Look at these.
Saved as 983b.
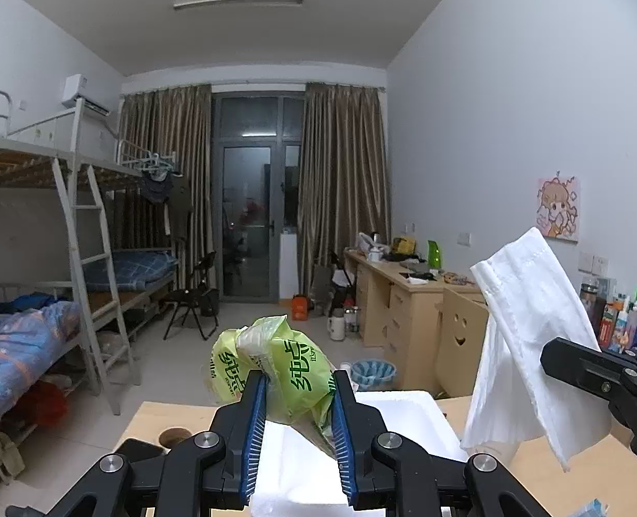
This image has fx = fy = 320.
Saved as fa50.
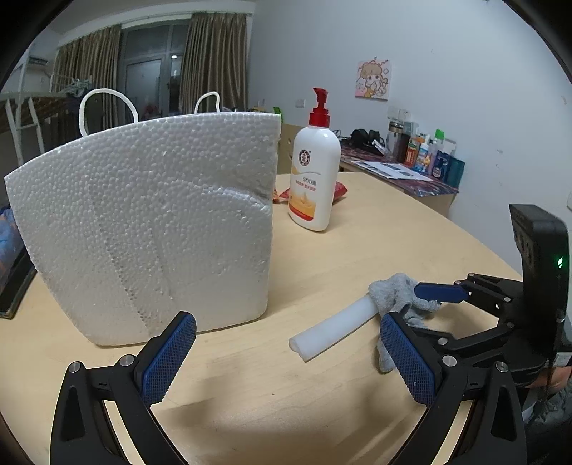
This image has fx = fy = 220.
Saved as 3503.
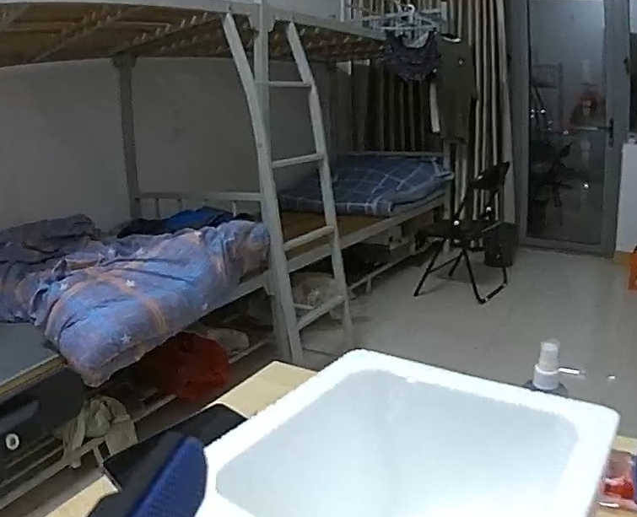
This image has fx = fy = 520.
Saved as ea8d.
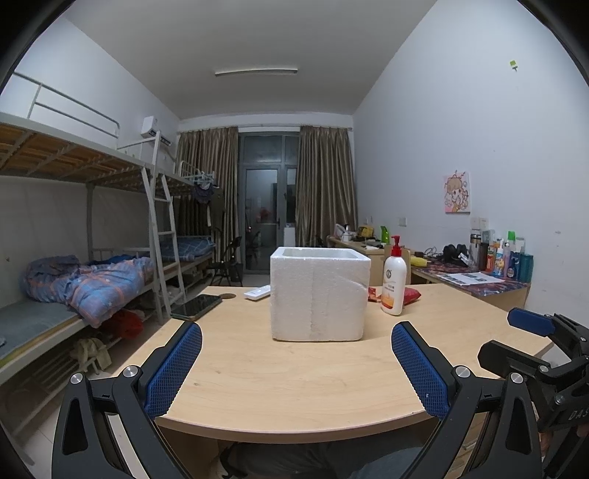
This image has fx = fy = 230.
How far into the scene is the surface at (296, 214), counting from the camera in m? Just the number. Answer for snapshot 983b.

3.68

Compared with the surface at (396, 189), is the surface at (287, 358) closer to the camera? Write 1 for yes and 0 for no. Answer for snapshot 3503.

1

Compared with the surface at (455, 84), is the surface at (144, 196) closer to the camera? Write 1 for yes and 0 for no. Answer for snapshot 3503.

1

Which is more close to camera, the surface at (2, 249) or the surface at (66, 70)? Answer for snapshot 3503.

surface at (2, 249)

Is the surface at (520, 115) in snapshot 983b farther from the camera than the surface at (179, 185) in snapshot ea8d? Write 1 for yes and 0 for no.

0

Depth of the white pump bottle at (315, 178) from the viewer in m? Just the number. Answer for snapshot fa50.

0.27

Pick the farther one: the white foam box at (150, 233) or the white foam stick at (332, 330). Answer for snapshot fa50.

white foam stick

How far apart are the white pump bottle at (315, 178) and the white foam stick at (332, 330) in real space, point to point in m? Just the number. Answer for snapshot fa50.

0.19

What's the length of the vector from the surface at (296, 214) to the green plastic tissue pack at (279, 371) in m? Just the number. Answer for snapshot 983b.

3.63

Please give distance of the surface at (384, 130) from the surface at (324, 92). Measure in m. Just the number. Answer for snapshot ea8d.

1.28

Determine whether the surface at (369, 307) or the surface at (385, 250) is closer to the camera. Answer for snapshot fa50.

surface at (369, 307)

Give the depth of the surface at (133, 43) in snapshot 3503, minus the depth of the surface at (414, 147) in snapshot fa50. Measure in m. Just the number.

1.15

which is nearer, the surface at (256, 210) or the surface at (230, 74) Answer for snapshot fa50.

surface at (256, 210)

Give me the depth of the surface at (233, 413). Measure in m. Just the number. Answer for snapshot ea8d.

0.21

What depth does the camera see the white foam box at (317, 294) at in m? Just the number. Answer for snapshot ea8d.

0.38

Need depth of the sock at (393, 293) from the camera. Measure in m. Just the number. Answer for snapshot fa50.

0.17

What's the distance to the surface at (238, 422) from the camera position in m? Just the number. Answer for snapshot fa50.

0.11

